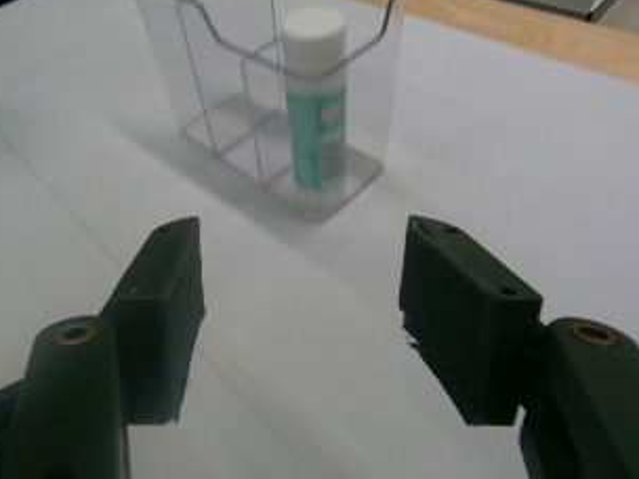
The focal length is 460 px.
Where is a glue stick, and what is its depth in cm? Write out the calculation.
Pixel: (314, 26)
Edges: (314, 7), (314, 190)
Apparent size = 190 - 7 = 183 px
Real size ≈ 8.7 cm
Depth = focal length * real size / apparent size = 460 * 8.7 / 183 = 21.9 cm
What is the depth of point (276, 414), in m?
0.178
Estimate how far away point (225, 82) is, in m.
0.220
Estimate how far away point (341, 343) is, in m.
0.194
